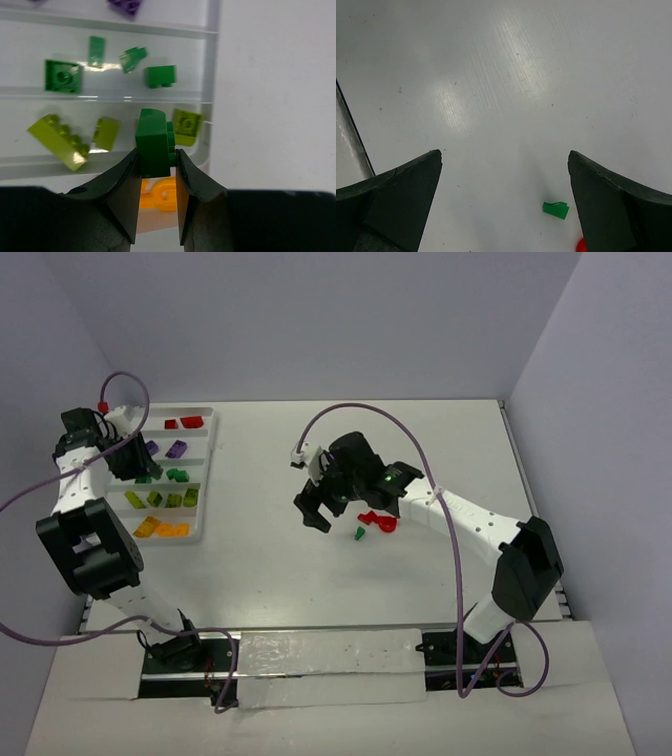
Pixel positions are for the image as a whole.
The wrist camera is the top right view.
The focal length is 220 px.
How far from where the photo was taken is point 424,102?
12.85 inches

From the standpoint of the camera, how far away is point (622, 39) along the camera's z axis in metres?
0.304

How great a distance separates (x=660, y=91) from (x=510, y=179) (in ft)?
0.806

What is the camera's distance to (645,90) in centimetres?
30.2

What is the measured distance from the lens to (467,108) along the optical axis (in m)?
0.321

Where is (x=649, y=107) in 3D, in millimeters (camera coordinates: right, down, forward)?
(205, -26, 301)

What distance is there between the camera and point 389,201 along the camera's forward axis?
8.9cm

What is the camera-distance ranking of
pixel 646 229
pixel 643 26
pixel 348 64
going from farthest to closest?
pixel 348 64
pixel 643 26
pixel 646 229

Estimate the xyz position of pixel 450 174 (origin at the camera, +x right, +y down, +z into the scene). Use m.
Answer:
(-0.078, 0.071, 0.323)

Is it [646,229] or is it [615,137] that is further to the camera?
[615,137]

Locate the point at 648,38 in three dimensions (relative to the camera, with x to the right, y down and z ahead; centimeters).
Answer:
(20.2, -12.4, 30.1)

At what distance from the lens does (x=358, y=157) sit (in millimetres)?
332

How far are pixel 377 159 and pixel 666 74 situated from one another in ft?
1.427

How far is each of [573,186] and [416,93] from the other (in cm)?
27.2

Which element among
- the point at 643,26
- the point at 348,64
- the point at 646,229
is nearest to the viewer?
the point at 646,229

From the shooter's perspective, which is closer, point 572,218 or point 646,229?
point 646,229

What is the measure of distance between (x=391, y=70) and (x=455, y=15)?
124 millimetres

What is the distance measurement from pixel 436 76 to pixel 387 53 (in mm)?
82

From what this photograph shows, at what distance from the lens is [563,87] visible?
31.1cm

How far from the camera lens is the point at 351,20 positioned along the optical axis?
1.101ft

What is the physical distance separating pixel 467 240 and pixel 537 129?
19.1cm

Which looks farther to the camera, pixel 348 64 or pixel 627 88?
pixel 348 64

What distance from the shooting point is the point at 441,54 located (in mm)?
324
